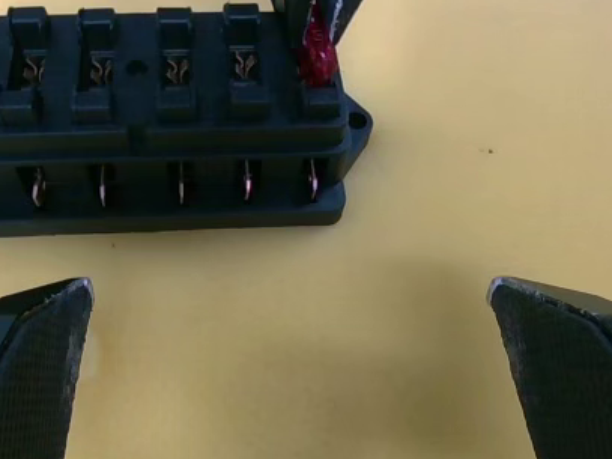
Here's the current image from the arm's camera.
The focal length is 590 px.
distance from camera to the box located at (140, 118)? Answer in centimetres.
about 10.8 centimetres
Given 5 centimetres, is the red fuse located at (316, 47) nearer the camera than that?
no
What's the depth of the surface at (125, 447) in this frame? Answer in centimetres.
about 10.1 centimetres
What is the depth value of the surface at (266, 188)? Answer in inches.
about 4.8 inches
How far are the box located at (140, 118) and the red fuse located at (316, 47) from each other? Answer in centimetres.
about 3.5 centimetres
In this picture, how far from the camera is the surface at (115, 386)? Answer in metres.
about 0.106 metres
